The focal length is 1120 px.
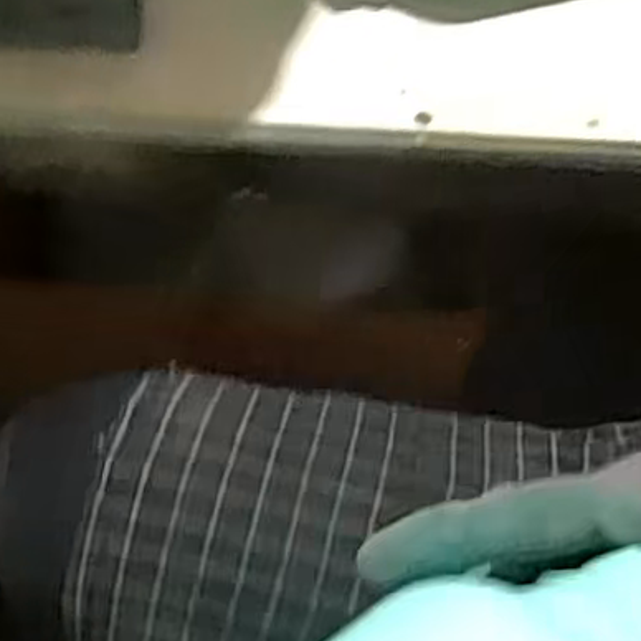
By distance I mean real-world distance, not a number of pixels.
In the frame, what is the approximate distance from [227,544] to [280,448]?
0.04m

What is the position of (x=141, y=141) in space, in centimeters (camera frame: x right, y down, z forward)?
(-9.9, -9.8, 61.4)

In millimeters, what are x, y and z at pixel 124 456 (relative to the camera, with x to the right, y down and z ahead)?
(-77, 53, 434)

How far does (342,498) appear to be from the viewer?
433 mm

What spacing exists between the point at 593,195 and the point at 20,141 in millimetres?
329

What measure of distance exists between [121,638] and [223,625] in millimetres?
40

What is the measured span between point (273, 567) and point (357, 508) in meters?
0.04

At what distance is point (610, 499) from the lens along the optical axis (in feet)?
1.15

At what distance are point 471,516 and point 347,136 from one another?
307mm

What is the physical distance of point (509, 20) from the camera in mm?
682

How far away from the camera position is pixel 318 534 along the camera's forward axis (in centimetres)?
42.8

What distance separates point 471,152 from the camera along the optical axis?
24.38 inches

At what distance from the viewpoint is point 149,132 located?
0.61 metres

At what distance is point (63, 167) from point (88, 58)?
0.207 ft

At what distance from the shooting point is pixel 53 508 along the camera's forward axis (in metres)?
0.47

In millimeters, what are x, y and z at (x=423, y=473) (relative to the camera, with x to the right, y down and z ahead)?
(42, 63, 456)

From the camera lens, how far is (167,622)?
422 millimetres

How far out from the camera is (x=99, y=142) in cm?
61.7
